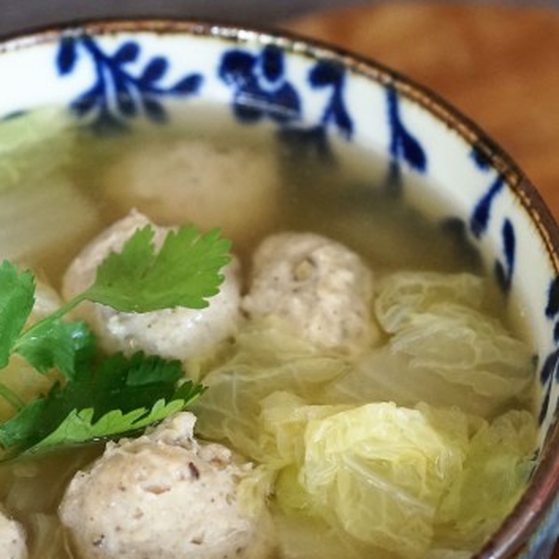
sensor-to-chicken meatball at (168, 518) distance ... 29.9 cm
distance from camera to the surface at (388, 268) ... 35.8 cm
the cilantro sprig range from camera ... 33.0 cm
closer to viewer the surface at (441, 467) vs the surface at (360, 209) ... the surface at (441, 467)
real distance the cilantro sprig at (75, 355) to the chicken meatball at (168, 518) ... 4.4 cm
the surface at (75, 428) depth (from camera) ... 30.9 cm
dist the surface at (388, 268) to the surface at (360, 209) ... 1.8 cm
